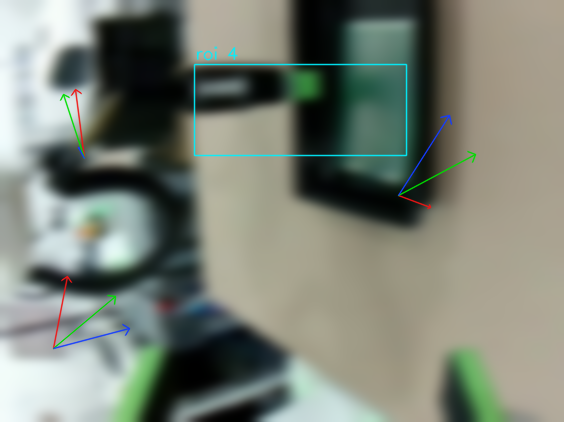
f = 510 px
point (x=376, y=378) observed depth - 427 millimetres
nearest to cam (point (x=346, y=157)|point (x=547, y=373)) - point (x=547, y=373)
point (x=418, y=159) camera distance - 311 millimetres
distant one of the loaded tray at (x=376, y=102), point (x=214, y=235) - point (x=214, y=235)
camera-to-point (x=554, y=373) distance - 272 millimetres
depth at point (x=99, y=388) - 2828 millimetres
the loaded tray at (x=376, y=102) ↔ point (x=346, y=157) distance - 60 millimetres
